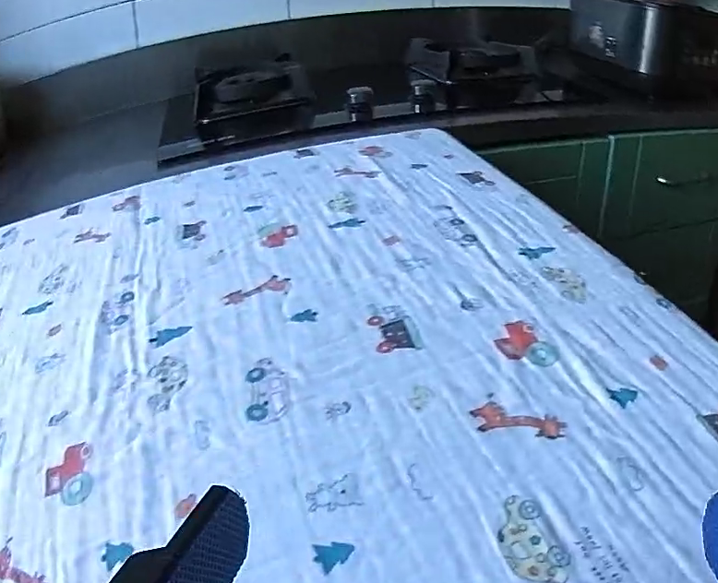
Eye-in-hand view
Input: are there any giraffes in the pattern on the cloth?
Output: yes, there are orange giraffes printed on it.
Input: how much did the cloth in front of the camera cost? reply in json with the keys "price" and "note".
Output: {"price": null, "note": "can't tell what the cloth cost from a photo"}
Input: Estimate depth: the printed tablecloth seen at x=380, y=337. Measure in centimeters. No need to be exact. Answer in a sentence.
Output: Measured from the camera, the printed tablecloth seen at x=380, y=337 is 36 cm away.
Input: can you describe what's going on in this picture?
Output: it's a kitchen, with a surface in front covered by a white cloth printed with little vehicles, trees and animals. behind it there's a dark counter with a two-burner stove, a black appliance at the right, and white tiles on the wall. green cabinets show on the right, and dark gripper tips poke in at the bottom.
